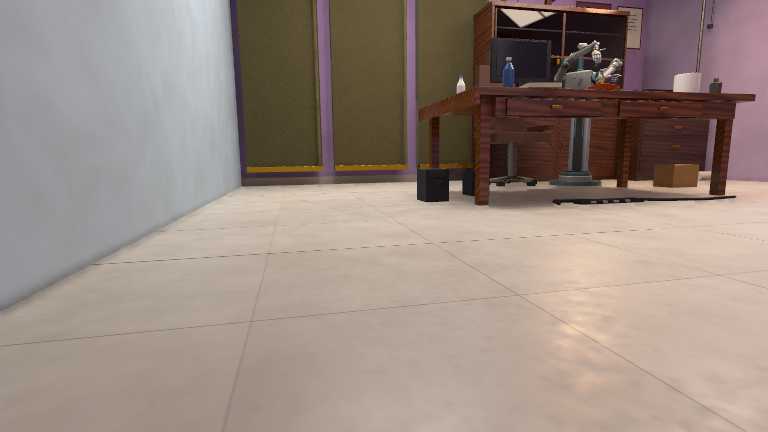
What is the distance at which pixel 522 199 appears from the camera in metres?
3.005

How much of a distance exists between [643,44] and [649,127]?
1.935m

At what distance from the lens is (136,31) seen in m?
1.734

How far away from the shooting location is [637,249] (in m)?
1.365

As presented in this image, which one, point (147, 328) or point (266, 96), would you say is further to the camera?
point (266, 96)

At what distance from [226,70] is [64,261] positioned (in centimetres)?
355.6

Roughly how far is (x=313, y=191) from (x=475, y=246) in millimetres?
2809

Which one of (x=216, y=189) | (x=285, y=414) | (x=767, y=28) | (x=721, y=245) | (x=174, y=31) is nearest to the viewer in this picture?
(x=285, y=414)

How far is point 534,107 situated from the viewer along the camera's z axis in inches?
100.69

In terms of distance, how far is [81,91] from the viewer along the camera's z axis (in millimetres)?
1254

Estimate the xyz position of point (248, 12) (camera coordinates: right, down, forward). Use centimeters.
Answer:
(-154.6, -232.2, 450.6)

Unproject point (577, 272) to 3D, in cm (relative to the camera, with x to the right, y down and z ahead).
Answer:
(54.2, 15.8, 110.6)

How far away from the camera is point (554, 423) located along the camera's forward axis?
48.3 cm

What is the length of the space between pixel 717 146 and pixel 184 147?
3885 millimetres

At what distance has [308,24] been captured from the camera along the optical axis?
4664mm

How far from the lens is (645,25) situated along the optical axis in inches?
232.71

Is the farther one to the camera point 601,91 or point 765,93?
point 765,93

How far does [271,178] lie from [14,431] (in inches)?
184.04

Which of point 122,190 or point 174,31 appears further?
point 174,31

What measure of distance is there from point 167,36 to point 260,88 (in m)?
2.532

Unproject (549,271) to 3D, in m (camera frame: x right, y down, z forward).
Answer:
(0.469, 0.157, 1.119)

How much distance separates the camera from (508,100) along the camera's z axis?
2511 mm

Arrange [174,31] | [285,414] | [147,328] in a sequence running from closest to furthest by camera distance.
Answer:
[285,414] → [147,328] → [174,31]
